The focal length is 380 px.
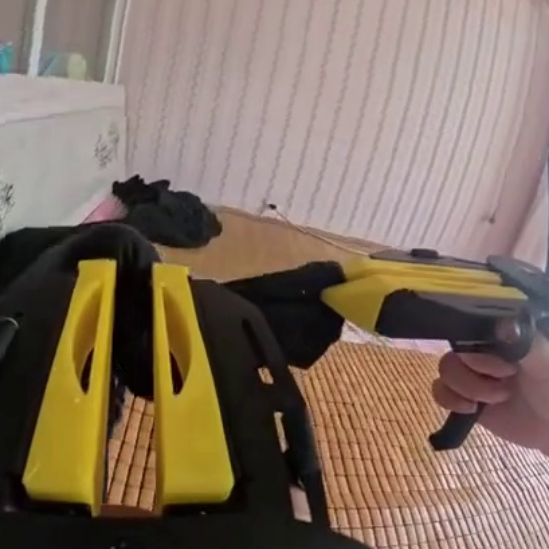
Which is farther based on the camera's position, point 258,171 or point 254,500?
point 258,171

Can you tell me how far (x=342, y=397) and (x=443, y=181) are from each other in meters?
1.680

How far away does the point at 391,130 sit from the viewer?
1.968 meters

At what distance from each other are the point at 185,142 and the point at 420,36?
1383mm

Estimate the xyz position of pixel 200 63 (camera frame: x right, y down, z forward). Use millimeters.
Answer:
(-302, -1032, 1672)

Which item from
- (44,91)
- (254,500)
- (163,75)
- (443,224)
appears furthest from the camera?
(443,224)

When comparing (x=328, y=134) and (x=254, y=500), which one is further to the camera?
(x=328, y=134)

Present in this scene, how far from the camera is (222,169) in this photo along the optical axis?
1.939 metres

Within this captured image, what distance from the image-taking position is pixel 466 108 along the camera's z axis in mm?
1964

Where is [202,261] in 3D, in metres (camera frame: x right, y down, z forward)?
(-0.260, -0.048, 1.360)

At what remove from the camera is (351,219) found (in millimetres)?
2166

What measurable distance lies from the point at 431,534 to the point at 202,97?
188.9 centimetres

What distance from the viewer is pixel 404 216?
221.3 centimetres

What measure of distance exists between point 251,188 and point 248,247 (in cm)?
53.1

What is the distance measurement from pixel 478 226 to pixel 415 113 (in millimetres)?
840

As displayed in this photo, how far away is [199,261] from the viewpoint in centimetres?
135.2

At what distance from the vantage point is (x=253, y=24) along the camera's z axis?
1.623 metres

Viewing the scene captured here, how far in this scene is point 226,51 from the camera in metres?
1.663

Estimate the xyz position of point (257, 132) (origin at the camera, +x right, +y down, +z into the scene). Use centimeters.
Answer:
(-6.1, -71.8, 187.6)

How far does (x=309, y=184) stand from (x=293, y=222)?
0.221 metres

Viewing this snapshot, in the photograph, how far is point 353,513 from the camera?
645 mm

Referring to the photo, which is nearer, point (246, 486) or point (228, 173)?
point (246, 486)

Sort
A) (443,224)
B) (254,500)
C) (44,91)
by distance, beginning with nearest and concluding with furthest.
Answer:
(254,500)
(44,91)
(443,224)
